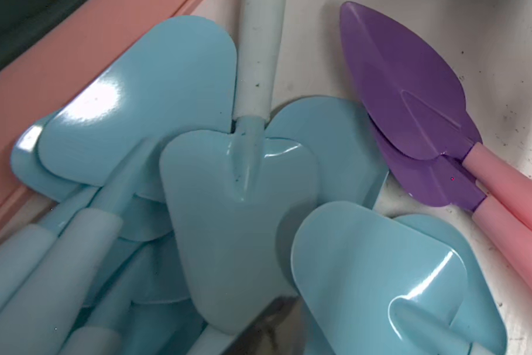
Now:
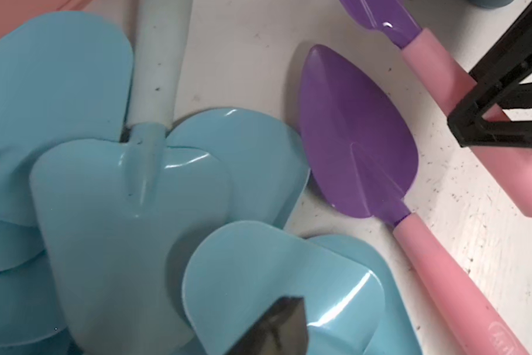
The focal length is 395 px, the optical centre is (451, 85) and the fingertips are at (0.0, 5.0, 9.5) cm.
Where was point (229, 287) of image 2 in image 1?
[328, 263]
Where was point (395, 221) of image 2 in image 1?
[472, 207]
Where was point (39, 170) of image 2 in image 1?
[165, 159]
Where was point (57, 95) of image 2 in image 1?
[177, 91]
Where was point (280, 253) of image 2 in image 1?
[370, 231]
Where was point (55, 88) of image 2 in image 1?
[176, 85]
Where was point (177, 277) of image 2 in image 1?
[286, 250]
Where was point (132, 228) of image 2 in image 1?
[240, 210]
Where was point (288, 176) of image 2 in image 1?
[372, 160]
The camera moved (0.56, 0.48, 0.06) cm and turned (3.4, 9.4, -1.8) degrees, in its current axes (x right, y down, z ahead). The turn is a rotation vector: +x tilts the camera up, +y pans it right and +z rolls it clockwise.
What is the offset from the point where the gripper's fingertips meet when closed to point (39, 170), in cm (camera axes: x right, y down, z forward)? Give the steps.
In image 1: (165, 159)
Lens distortion: small, but non-square pixels can throw off triangulation
Depth: about 15.3 cm
Right of the camera: about -16.0 cm
Down from the camera: about 3.1 cm
From the fingertips = (right, down, depth) - fingertips = (-16.0, 3.1, 15.3) - (0.0, 5.0, 9.5) = (-16.0, -1.9, 5.8) cm
Between the fingers? no
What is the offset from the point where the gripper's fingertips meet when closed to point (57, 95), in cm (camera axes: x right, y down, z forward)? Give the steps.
In image 1: (177, 91)
Lens distortion: small, but non-square pixels can throw off triangulation
Depth: about 17.8 cm
Right of the camera = (x - centre x) * depth / focal length = (57 - 451) * 17.8 / 395 = -17.8 cm
Down from the camera = (y - centre y) * depth / focal length = (95 - 85) * 17.8 / 395 = 0.5 cm
From the fingertips = (right, down, depth) - fingertips = (-17.8, 0.5, 17.8) - (0.0, 5.0, 9.5) = (-17.8, -4.5, 8.3) cm
Between the fingers? no
